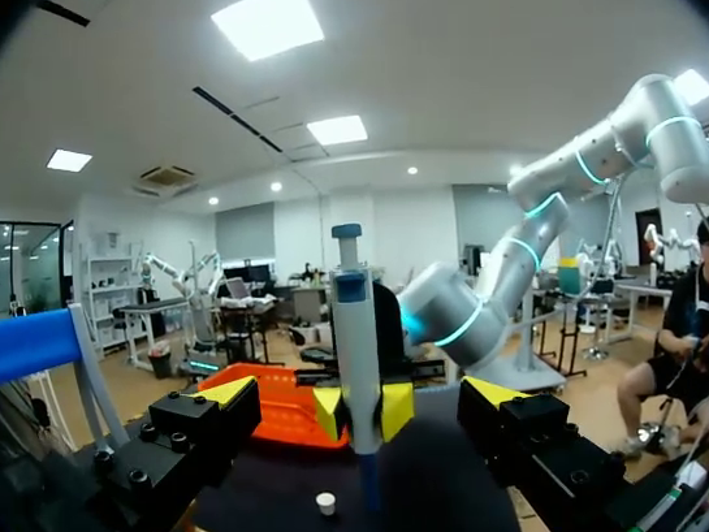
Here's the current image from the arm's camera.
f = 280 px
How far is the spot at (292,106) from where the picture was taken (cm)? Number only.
234.4
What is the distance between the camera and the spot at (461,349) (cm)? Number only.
37.7
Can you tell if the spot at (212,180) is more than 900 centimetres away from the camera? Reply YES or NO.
NO.
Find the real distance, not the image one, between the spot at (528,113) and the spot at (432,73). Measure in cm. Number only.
132.7
